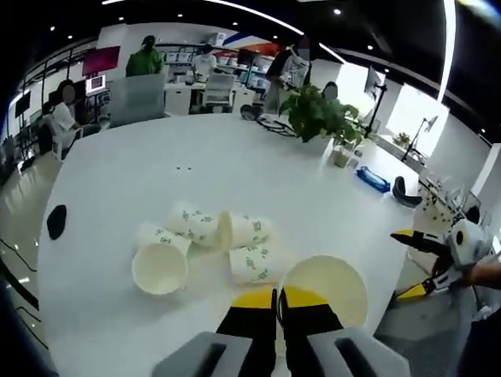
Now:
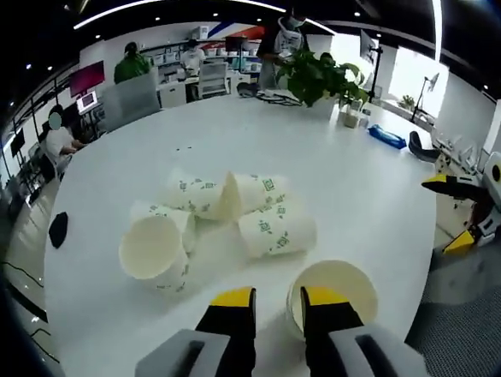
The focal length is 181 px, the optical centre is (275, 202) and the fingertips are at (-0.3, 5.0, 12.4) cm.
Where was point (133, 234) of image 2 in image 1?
[144, 254]
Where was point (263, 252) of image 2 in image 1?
[247, 281]
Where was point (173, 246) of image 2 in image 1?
[180, 271]
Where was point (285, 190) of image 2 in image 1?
[270, 232]
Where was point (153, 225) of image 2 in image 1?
[163, 251]
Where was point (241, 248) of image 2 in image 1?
[229, 274]
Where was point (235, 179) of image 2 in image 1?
[230, 219]
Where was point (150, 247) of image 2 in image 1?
[160, 269]
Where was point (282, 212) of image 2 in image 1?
[265, 252]
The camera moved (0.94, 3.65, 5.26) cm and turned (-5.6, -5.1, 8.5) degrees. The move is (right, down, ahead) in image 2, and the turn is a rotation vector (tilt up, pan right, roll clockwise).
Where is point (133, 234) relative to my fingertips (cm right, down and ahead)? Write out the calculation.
Same point in image 1: (144, 254)
Lens distortion: too large to triangulate
Depth ~ 14.4 cm
Right of the camera ~ -14.9 cm
Down from the camera ~ 3.3 cm
Offset = (right, down, depth) - fingertips = (-14.9, 3.3, 14.4) - (-0.3, 5.0, 12.4) = (-14.6, -1.7, 2.0) cm
Between the fingers? no
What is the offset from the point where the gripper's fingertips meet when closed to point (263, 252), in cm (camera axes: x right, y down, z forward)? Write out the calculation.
Same point in image 1: (247, 281)
Lens distortion: too large to triangulate
Depth ~ 20.4 cm
Right of the camera = (x - centre x) * depth / focal length = (263 - 275) * 20.4 / 181 = -1.4 cm
Down from the camera = (y - centre y) * depth / focal length = (252 - 202) * 20.4 / 181 = 5.6 cm
Offset = (right, down, depth) - fingertips = (-1.4, 5.6, 20.4) - (-0.3, 5.0, 12.4) = (-1.1, 0.6, 8.0) cm
Between the fingers? no
